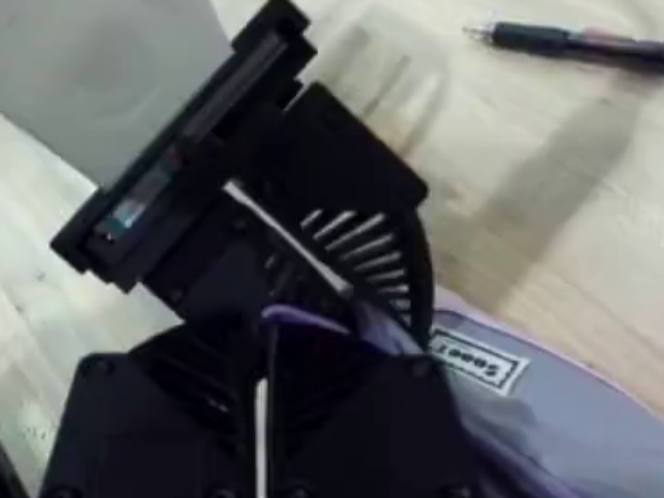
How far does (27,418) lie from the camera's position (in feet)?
1.261

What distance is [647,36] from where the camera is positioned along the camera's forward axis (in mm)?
317

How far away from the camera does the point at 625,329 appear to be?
0.930 feet

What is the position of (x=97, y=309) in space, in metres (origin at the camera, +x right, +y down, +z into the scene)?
(-0.145, 0.037, 0.388)

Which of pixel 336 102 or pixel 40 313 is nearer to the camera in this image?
pixel 336 102

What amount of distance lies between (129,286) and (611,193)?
0.216 m

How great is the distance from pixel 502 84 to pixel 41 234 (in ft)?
0.992

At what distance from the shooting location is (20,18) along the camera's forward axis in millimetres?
117

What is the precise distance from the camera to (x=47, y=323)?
0.401 metres

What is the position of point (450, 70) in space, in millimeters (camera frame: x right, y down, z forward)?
(60, -92, 348)

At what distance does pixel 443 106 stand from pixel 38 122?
0.791ft

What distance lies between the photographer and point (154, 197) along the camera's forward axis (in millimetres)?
184

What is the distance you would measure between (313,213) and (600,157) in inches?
6.27

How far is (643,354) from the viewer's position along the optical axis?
0.278 metres

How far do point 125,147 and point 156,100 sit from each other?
1.5 cm

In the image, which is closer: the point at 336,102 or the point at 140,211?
the point at 140,211

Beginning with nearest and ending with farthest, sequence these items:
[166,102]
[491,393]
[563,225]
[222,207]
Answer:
[166,102] → [222,207] → [491,393] → [563,225]

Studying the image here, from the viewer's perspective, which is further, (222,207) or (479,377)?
(479,377)

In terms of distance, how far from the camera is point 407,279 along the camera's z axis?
0.737 feet

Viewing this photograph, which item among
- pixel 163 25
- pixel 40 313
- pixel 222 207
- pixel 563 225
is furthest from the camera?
pixel 40 313

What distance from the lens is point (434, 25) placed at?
0.360 m

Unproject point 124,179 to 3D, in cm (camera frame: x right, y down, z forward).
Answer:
(-5.9, -2.0, 17.9)

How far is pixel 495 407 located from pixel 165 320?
205 millimetres
